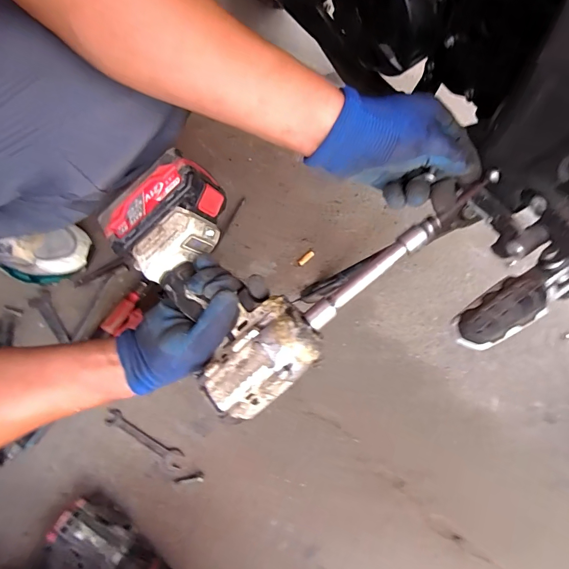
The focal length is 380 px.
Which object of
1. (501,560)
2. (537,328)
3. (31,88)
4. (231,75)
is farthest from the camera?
(537,328)

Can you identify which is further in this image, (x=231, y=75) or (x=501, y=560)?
(x=501, y=560)

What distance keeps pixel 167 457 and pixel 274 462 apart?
13.2cm

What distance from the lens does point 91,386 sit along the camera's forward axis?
344 millimetres

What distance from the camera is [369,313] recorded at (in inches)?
22.18

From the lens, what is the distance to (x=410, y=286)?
582mm

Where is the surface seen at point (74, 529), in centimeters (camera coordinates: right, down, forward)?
(-21.1, 24.7, 39.7)

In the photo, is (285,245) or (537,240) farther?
(285,245)

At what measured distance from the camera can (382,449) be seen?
49.2 cm

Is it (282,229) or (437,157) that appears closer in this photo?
(437,157)

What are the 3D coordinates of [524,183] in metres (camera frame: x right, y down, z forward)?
(0.193, -0.081, 0.294)

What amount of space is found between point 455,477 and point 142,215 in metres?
0.484

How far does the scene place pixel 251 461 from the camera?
488 mm

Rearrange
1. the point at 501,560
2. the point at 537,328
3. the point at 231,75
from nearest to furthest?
the point at 231,75, the point at 501,560, the point at 537,328

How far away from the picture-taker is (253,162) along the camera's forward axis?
0.655 m

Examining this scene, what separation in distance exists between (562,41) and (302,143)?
0.166 m

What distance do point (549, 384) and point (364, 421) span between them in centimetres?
27.2

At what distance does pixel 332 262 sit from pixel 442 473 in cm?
32.3

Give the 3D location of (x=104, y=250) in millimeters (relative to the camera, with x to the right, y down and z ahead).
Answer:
(-273, -53, 583)

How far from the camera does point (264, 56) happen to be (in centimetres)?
26.9

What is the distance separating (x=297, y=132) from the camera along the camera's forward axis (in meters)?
0.280

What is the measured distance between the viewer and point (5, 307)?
1.739 ft

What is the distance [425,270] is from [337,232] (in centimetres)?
15.3
